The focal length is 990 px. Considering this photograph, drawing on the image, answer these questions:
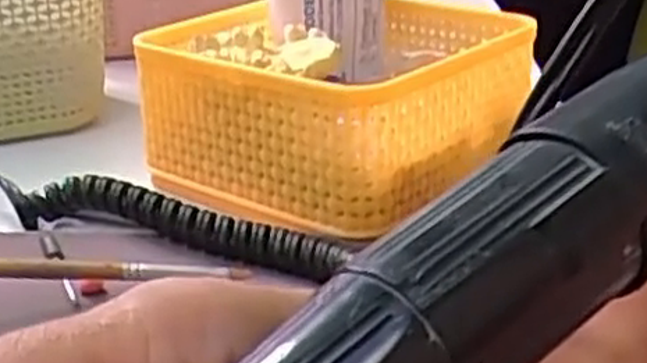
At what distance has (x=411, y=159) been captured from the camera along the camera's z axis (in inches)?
14.59

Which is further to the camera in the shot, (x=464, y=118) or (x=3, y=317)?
(x=464, y=118)

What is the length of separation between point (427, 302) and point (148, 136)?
1.007 ft

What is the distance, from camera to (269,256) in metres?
0.35

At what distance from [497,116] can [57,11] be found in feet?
0.69

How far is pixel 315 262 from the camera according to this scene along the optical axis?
33.9 centimetres

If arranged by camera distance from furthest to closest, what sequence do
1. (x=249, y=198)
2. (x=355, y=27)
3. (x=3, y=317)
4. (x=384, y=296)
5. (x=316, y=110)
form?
1. (x=355, y=27)
2. (x=249, y=198)
3. (x=316, y=110)
4. (x=3, y=317)
5. (x=384, y=296)

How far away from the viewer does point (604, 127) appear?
0.492ft

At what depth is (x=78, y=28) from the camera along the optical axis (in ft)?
1.56

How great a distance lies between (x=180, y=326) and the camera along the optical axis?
0.14 m

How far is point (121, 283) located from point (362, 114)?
10.2 centimetres

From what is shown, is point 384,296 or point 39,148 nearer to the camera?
point 384,296

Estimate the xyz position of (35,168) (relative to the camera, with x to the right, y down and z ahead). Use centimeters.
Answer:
(-14.5, -0.6, 48.8)

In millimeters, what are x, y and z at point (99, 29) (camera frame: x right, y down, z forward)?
(-113, -76, 491)

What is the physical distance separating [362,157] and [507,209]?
0.22 metres

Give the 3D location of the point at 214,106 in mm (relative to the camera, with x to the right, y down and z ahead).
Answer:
(-43, -30, 389)

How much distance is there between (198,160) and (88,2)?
0.12 m

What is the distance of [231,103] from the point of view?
1.250 feet

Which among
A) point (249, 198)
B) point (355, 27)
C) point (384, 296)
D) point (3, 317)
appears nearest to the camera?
point (384, 296)

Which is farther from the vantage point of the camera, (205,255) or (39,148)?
(39,148)

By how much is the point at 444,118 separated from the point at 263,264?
92 mm

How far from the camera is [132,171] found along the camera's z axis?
1.671ft

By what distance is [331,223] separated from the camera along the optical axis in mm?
368
